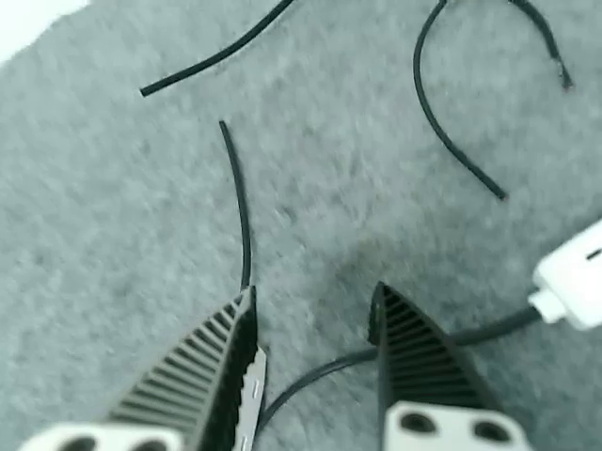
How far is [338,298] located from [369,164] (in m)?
0.062

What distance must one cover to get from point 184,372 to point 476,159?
148 mm

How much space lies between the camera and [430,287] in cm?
17.5

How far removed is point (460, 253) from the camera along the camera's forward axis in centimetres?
17.6

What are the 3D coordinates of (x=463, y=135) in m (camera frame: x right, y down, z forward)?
(0.074, -0.038, 0.185)

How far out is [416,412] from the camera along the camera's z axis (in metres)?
0.075

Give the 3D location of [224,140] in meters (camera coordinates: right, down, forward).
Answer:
(-0.036, -0.043, 0.221)

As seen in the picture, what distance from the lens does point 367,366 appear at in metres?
0.174

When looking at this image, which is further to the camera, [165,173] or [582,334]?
[165,173]

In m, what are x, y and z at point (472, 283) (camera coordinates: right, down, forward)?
(0.072, 0.024, 0.172)

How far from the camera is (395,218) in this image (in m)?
0.185

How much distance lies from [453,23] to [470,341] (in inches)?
5.60

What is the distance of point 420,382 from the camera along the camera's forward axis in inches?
3.38

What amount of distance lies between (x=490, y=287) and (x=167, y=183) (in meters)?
0.163

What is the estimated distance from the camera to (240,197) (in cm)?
20.3

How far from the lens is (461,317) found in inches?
6.70

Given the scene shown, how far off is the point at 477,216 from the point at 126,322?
173 millimetres

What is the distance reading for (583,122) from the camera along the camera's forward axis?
175 millimetres
